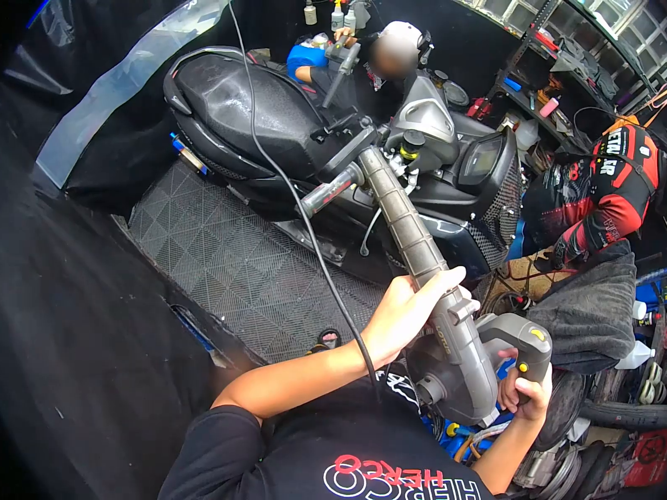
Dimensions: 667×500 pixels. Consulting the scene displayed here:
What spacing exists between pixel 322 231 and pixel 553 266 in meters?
1.08

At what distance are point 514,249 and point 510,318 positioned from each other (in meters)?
0.86

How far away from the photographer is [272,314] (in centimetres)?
139.1

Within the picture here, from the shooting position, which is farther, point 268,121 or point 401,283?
point 268,121

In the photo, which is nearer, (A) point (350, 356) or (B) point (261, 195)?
(A) point (350, 356)

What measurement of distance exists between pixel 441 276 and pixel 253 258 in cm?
136.4

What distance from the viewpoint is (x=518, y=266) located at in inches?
60.19

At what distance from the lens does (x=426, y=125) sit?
1.581 feet

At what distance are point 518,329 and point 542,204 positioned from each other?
0.77 metres

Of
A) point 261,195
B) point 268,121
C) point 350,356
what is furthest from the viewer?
point 261,195

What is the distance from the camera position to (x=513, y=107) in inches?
44.73

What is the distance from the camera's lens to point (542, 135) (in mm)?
1239

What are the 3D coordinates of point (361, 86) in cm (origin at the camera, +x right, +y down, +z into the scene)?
(14.0, -94.1, 124.8)

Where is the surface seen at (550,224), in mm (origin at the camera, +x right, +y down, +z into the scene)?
(801, -93, 696)

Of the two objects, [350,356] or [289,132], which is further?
[289,132]

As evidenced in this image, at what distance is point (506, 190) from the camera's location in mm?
442

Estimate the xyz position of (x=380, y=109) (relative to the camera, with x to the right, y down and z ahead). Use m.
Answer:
(0.229, -0.729, 1.174)

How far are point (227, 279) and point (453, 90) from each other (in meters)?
1.89

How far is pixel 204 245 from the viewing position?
1.48 m

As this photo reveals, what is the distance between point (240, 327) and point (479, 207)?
1335mm

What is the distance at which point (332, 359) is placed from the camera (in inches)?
10.29

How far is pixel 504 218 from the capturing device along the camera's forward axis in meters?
0.49

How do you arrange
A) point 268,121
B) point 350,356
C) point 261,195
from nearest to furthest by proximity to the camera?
1. point 350,356
2. point 268,121
3. point 261,195
